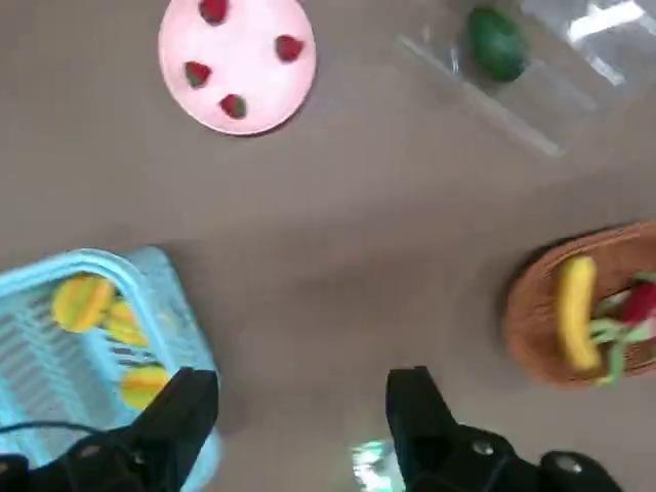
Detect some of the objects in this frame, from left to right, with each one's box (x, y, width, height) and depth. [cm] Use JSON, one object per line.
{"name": "light blue plastic basket", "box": [0, 247, 220, 245], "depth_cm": 53.2}
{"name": "pink plate", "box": [159, 0, 157, 135], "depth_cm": 52.4}
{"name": "red strawberry", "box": [184, 61, 28, 27], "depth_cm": 51.3}
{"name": "red strawberry", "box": [219, 94, 28, 25], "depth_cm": 53.1}
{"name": "red strawberry", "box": [275, 35, 29, 28], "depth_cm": 51.0}
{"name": "clear plastic container", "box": [400, 0, 199, 156], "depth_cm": 56.6}
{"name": "green avocado", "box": [467, 7, 60, 75], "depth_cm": 46.6}
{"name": "brown wicker basket", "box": [503, 221, 153, 164], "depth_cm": 63.5}
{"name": "clear plastic container", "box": [523, 0, 133, 96], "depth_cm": 54.7}
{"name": "yellow banana", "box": [557, 256, 44, 115], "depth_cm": 56.9}

